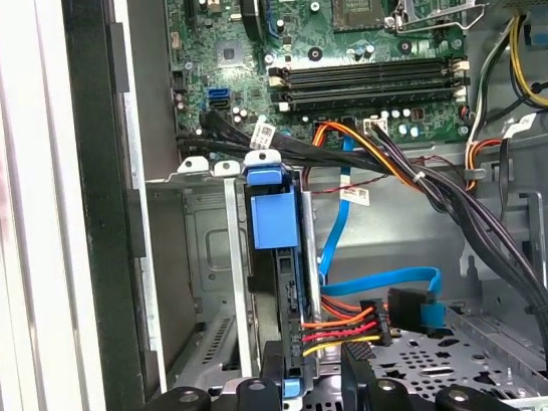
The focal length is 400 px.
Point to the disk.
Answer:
[275,222]

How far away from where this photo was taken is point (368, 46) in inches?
12.69

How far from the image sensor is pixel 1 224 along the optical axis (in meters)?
0.363

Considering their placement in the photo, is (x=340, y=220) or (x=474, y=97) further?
(x=474, y=97)

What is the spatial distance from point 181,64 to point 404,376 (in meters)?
0.288

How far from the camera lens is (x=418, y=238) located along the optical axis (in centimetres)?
35.0

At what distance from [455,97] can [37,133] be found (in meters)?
0.364

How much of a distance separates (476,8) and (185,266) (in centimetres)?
31.1

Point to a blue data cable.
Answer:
(381, 282)

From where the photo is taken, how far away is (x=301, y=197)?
206 mm

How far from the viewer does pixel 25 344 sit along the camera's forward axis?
1.201ft

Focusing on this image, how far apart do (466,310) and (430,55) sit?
0.728 ft

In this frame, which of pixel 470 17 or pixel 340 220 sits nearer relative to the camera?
pixel 340 220

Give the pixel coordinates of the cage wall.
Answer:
(232, 261)

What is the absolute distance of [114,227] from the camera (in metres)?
0.181

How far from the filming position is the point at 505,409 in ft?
0.324

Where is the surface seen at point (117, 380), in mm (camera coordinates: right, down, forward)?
(-71, 80, 184)

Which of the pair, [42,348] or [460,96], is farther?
[42,348]

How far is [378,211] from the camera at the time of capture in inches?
13.83

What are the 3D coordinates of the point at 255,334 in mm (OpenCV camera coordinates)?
(-9, 66, 203)
